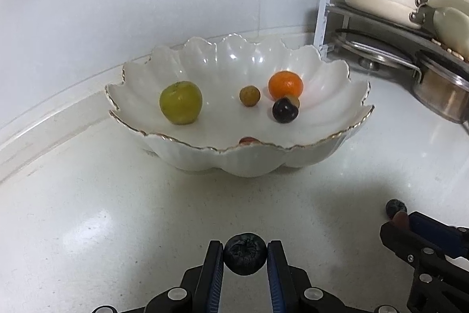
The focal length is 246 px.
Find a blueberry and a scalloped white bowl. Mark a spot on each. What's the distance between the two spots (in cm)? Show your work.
Blueberry: at (245, 259), depth ≈ 10.9 cm
Scalloped white bowl: at (248, 157), depth ≈ 16.1 cm
Offset in the image plane ≈ 5.2 cm
Depth offset = 16.1 − 10.9 = 5.2 cm
Straight-line distance = √(offset in the image plane² + depth offset²) = √(5.2² + 5.2²) = 7.4 cm
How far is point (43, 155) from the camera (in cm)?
24.9
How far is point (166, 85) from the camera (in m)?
0.30
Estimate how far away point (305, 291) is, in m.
0.08
